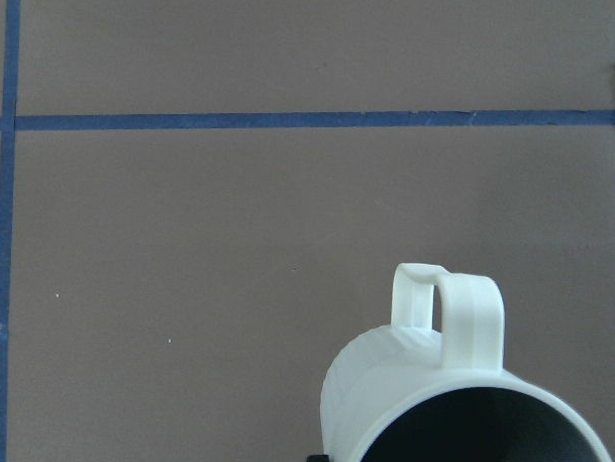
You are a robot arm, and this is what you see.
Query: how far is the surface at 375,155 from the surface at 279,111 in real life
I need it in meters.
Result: ~0.069 m
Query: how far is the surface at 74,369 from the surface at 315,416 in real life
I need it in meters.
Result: ~0.158 m
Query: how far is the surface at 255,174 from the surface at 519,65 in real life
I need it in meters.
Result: ~0.185 m
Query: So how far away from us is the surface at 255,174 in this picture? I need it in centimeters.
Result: ~30.6 cm
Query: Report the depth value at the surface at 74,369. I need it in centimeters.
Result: ~30.1 cm
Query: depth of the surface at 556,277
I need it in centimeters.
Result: ~29.7 cm
